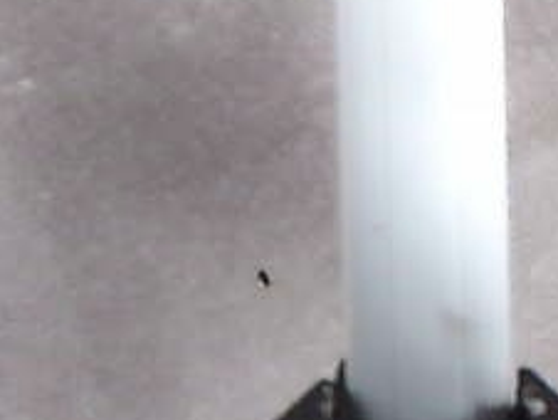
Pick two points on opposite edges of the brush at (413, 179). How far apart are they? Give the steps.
Actual size ≈ 1.8 cm
Endpoints: (340, 182), (508, 177)
Apparent size = sqrt((508 - 340)^2 + (182 - 177)^2) = 168 px
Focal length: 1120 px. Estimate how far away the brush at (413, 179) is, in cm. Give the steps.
Distance = focal length * actual size / apparent size = 1120 * 1.8 / 168 = 12.0 cm
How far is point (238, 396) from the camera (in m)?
0.32
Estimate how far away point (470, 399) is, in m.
0.12
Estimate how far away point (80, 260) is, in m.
0.33
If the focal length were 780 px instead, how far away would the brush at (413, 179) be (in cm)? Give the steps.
Distance = focal length * actual size / apparent size = 780 * 1.8 / 168 = 8.4 cm
